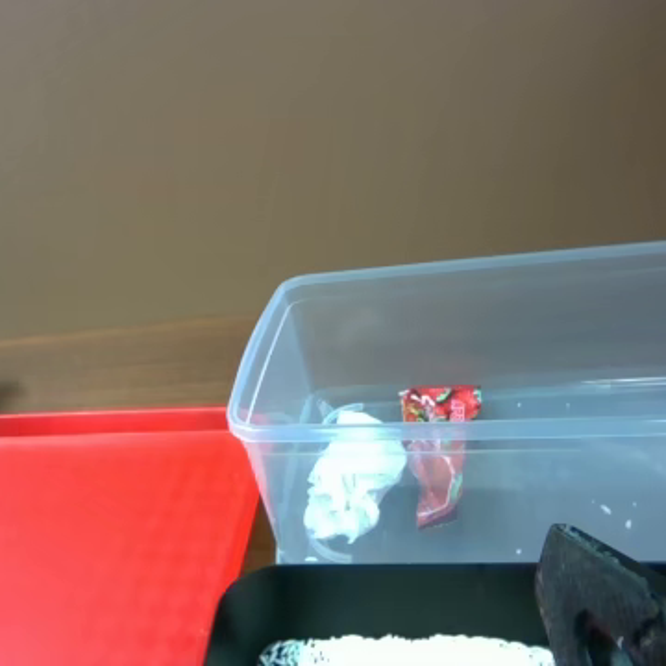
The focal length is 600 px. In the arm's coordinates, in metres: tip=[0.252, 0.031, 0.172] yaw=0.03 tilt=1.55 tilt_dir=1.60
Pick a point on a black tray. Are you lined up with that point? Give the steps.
Black tray: pixel (404, 602)
Spot straight below the gripper: below the picture
Offset right in the picture ≈ 0.041 m
Offset up in the picture ≈ 0.120 m
Picture right, in the arm's axes = (cos(yaw), sin(yaw)) = (cos(0.03), sin(0.03)) = (1.000, 0.030)
Picture up, in the arm's axes = (-sin(yaw), cos(yaw)) = (-0.030, 1.000)
Move = offset right × picture right + offset up × picture up = 0.041 × (1.000, 0.030) + 0.120 × (-0.030, 1.000) = (0.037, 0.121) m
Goal = tip + move = (0.252, 0.031) + (0.037, 0.121) = (0.289, 0.152) m
Distance to move = √(0.037² + 0.121²) = 0.127 m
Lined up (within 0.02 m)? 0.127 ≥ 0.02, so no
